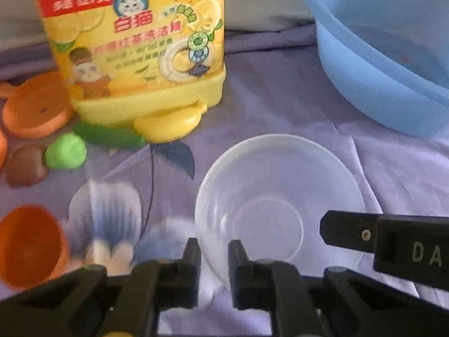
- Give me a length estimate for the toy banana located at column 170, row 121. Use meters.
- about 0.059 m
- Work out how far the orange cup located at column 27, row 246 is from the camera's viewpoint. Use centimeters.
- about 21.8 cm
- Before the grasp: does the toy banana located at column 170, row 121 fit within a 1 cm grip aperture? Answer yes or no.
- no
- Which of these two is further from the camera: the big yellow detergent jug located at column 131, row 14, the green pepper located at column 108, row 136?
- the green pepper
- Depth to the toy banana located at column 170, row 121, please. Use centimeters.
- about 29.0 cm
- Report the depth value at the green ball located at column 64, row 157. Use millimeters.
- about 266 mm
